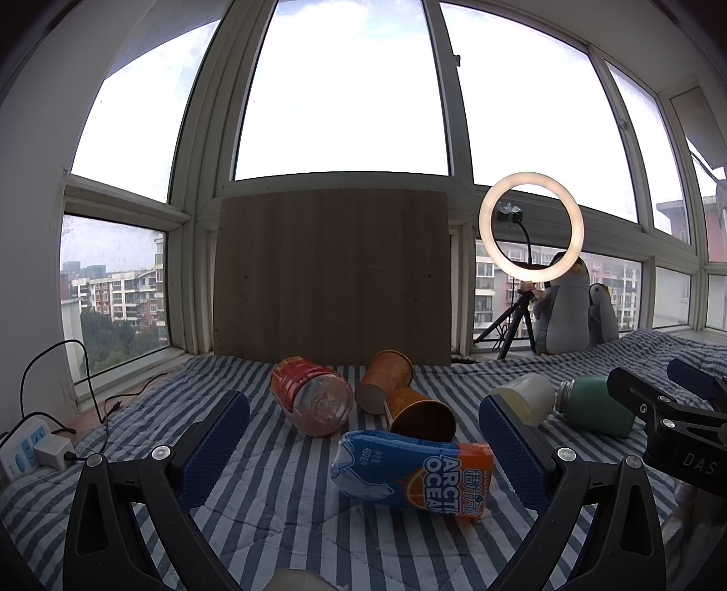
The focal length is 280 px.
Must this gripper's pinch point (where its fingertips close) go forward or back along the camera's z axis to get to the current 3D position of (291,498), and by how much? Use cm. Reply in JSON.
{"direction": "forward", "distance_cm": 7.4}

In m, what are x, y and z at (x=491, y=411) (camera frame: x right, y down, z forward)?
(0.049, 0.039, 0.095)

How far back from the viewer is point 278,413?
371 mm

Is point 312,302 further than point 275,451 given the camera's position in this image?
Yes

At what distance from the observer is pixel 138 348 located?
513 mm

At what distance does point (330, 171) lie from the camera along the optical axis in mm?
639

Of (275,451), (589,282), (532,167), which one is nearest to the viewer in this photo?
(275,451)

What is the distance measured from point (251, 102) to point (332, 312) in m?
0.686

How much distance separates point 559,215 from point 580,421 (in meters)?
0.604

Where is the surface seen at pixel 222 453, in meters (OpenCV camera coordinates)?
(-0.050, 0.050, 0.080)

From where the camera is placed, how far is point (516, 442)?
0.074 meters

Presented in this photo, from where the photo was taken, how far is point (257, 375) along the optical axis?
0.500 meters

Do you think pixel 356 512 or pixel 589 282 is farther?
pixel 589 282

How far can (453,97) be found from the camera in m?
0.613

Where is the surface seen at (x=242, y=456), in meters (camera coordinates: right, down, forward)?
(-0.134, 0.162, 0.259)

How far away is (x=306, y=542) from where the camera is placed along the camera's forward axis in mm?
154

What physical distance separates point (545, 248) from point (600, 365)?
34.5cm

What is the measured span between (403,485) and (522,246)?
2.116 feet

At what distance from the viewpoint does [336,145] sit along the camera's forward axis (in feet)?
2.122

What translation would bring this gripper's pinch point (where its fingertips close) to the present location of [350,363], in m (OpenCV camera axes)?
(-0.030, 0.082, 0.473)

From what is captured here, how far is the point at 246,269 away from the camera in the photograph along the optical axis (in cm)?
60.9

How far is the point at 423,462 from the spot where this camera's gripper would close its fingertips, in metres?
0.106

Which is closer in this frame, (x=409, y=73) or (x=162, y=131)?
(x=162, y=131)

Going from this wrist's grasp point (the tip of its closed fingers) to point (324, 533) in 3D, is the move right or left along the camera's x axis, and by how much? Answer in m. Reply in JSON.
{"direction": "left", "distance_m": 0.031}

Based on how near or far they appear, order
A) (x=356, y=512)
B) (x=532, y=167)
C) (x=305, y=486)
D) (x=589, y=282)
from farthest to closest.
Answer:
1. (x=532, y=167)
2. (x=589, y=282)
3. (x=305, y=486)
4. (x=356, y=512)

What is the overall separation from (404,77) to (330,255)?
60.3 centimetres

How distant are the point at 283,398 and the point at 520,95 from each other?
1.101 meters
